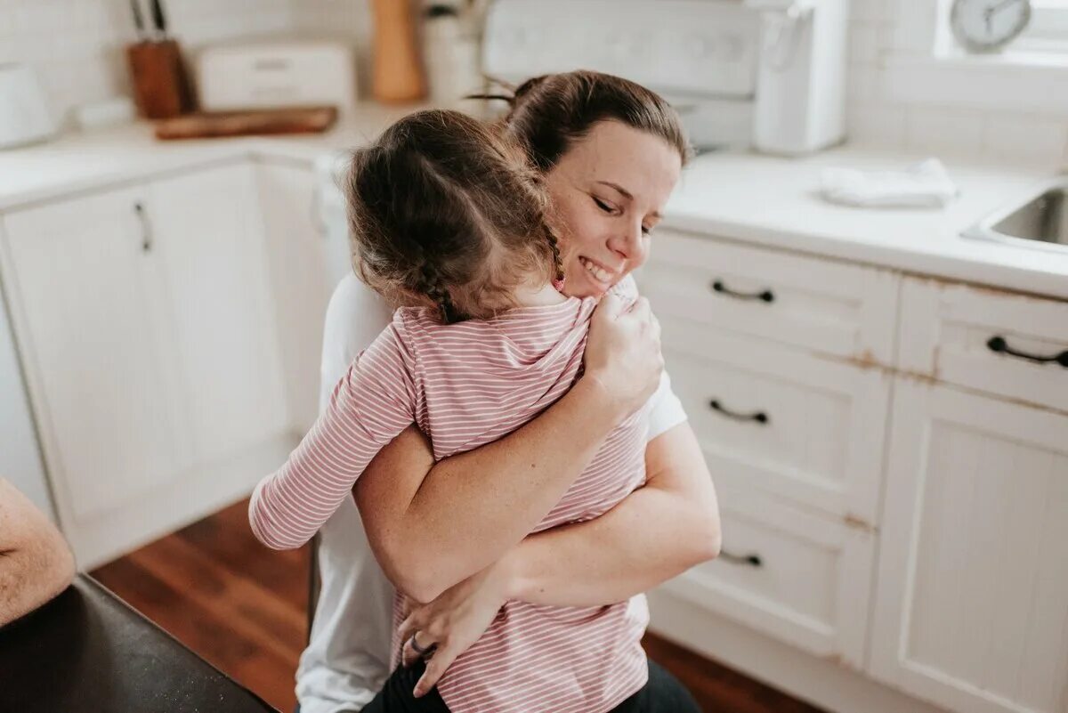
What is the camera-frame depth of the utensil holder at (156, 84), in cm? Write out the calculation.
Opposite edges: (153, 39), (168, 119)
Actual size across the line of sight ≈ 23.1 cm
Apparent size = sqrt((168 - 153)^2 + (119 - 39)^2) = 81 px
Focal length ≈ 1030 px
Distance = focal length * actual size / apparent size = 1030 * 23.1 / 81 = 293.7 cm
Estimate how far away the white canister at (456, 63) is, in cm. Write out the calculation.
Opposite edges: (452, 0), (455, 108)
Actual size across the line of sight ≈ 30.0 cm
Apparent size = sqrt((455 - 452)^2 + (108 - 0)^2) = 108 px
Distance = focal length * actual size / apparent size = 1030 * 30.0 / 108 = 286.1 cm
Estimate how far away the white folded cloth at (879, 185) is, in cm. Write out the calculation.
Opposite edges: (818, 195), (953, 180)
Actual size across the line of sight ≈ 24.1 cm
Apparent size = sqrt((953 - 818)^2 + (195 - 180)^2) = 136 px
Distance = focal length * actual size / apparent size = 1030 * 24.1 / 136 = 182.5 cm
